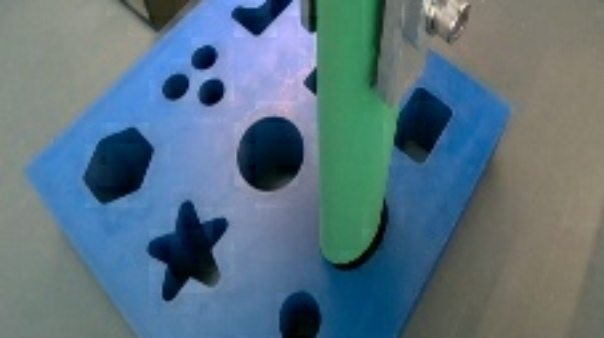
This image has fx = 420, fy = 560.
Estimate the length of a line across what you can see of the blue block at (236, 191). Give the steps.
Real size ≈ 22.9 cm
Opposite edges: (102, 100), (409, 310)
Size in the image = √((409 − 102)² + (310 − 100)²) = 372 px
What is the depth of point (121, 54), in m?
0.38
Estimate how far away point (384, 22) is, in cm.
12.2
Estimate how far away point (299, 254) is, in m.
0.24
